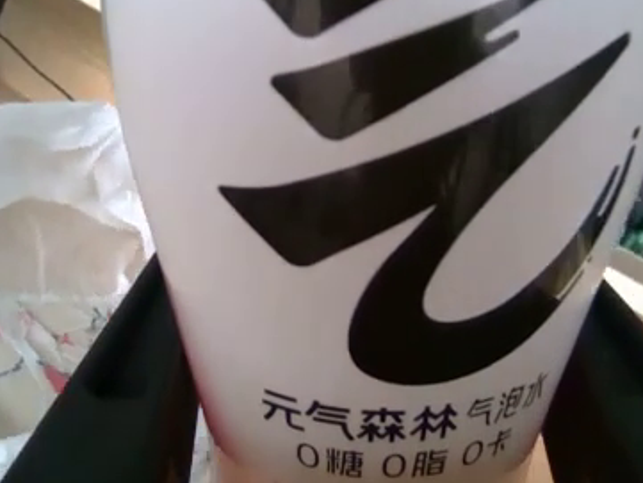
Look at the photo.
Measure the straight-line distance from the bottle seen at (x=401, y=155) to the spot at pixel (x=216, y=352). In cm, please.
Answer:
3.7 cm
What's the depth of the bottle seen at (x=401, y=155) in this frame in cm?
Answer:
5.5 cm
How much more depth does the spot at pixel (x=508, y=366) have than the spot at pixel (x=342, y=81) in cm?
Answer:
2.0 cm
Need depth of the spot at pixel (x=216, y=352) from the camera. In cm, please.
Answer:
7.6 cm
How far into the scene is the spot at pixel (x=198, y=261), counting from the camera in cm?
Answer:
6.8 cm
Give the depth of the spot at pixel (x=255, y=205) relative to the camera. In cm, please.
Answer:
6.0 cm
